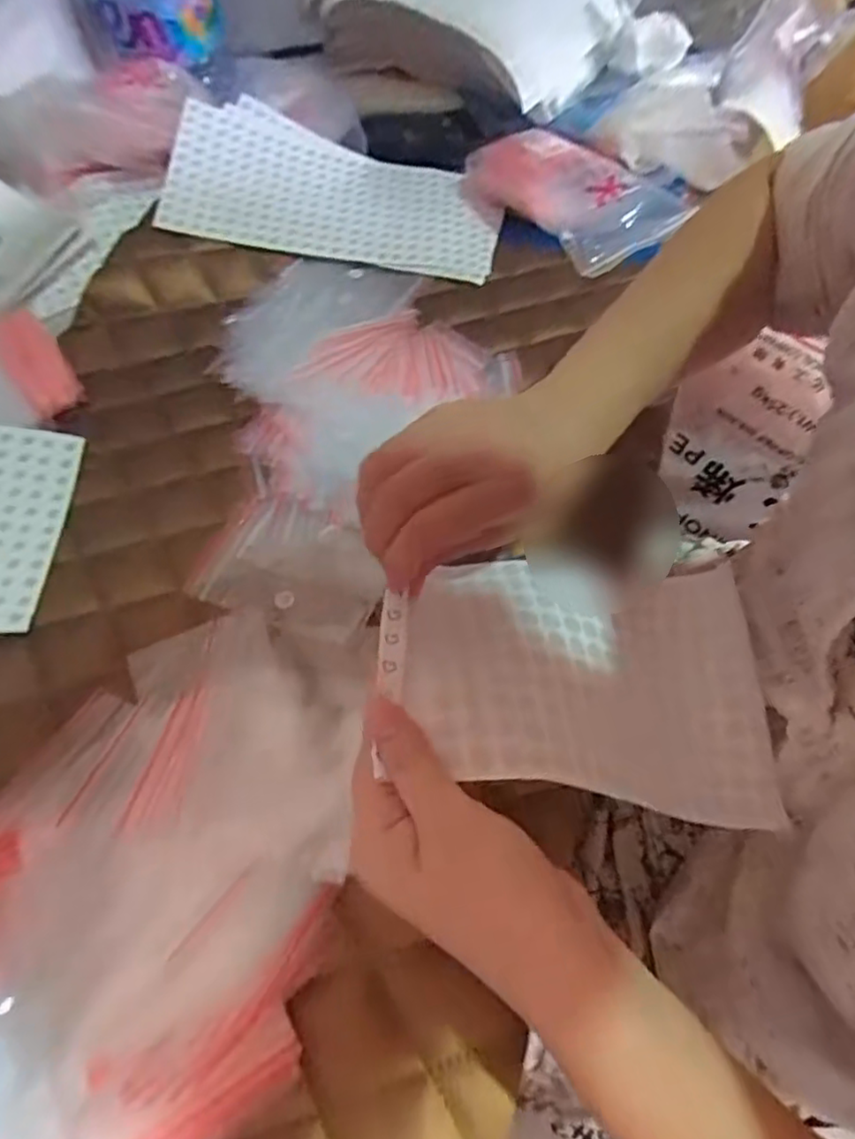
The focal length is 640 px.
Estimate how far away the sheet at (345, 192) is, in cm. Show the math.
Opposite edges: (169, 166), (496, 230)
Physical span: about 26.6 cm
Span in pixels = sqrt((496 - 169)^2 + (230 - 166)^2) = 333 px
Depth = focal length * physical span / span in pixels = 640 * 26.6 / 333 = 51.1 cm
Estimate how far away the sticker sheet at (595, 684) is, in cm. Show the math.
Opposite edges: (403, 694), (763, 697)
Physical span: about 16.6 cm
Span in pixels = sqrt((763 - 403)^2 + (697 - 694)^2) = 360 px
Depth = focal length * physical span / span in pixels = 640 * 16.6 / 360 = 29.5 cm
